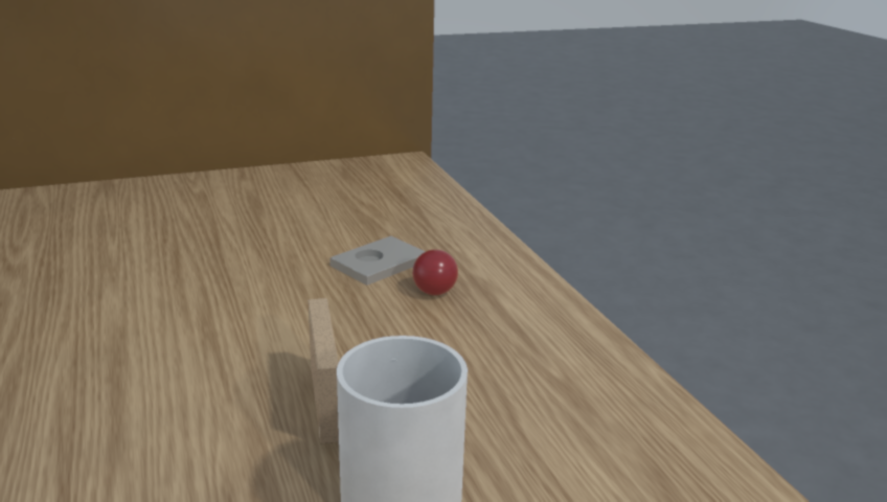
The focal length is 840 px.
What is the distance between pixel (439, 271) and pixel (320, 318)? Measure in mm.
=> 156mm
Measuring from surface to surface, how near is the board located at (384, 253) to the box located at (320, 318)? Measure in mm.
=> 130mm
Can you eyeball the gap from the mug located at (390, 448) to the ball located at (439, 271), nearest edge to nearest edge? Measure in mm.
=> 175mm
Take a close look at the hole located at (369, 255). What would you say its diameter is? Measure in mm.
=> 26mm
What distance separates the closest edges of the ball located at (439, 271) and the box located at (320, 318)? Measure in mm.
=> 121mm
